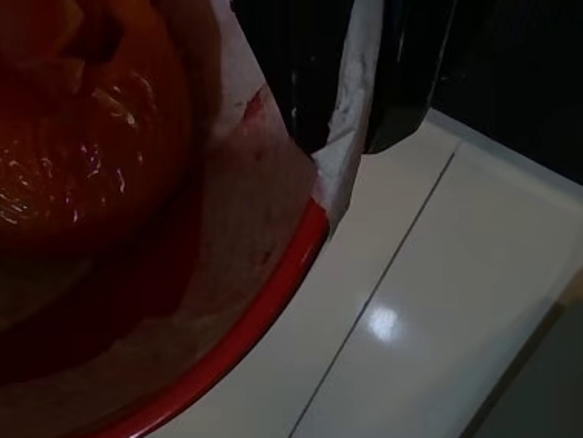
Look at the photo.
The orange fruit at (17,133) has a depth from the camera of 19.4 centimetres.
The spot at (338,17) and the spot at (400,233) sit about 70.0 centimetres from each other.
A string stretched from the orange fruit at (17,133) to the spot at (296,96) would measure 14.7 centimetres.
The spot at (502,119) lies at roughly 70.5 centimetres from the camera.
